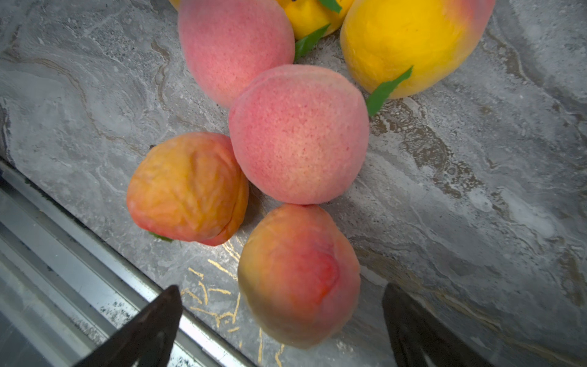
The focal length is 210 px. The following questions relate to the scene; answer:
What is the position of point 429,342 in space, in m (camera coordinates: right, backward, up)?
(0.049, -0.068, -0.051)

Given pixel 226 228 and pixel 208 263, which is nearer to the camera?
pixel 226 228

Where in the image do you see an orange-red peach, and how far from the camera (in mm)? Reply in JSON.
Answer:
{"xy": [298, 276], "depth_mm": 88}

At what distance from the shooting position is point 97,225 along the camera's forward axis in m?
0.184

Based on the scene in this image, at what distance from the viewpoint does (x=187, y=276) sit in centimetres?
16.6

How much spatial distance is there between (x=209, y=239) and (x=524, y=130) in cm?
23.9

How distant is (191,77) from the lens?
196 mm

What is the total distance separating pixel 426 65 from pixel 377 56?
27 mm

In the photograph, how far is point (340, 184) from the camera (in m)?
0.100

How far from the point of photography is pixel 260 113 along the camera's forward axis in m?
0.093

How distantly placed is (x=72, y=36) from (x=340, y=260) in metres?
0.340

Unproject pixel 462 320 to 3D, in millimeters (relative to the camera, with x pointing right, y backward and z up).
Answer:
(121, -138, -89)

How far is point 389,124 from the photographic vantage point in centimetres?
16.6

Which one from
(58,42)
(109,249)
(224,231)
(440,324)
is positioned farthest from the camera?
(58,42)

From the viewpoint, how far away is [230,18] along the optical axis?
0.377ft

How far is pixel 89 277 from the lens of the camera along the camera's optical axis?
0.175 meters

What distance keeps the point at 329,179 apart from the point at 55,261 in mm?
249
